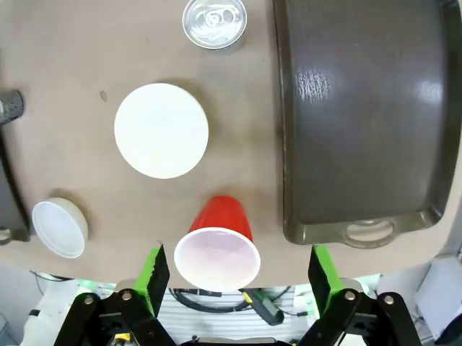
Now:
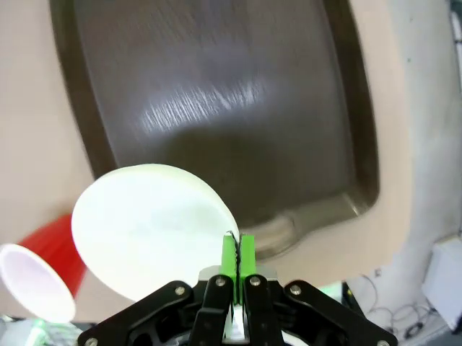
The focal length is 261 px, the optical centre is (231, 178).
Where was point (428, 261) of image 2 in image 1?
[425, 272]
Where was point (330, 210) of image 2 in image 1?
[412, 221]
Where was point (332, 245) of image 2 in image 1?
[402, 244]
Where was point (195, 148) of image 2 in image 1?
[353, 167]
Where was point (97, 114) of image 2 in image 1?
[290, 125]
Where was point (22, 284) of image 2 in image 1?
[191, 261]
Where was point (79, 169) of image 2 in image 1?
[255, 162]
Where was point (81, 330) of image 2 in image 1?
hidden
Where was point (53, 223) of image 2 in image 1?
[222, 206]
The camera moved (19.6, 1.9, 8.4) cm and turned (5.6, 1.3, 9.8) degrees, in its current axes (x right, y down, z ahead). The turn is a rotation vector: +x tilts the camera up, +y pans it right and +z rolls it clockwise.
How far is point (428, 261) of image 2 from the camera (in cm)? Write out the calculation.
In image 1: (425, 272)
Lens distortion: too large to triangulate
Depth ≈ 151.1 cm
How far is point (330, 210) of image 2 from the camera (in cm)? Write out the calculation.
In image 1: (412, 221)
Lens distortion: too large to triangulate
Depth ≈ 27.5 cm
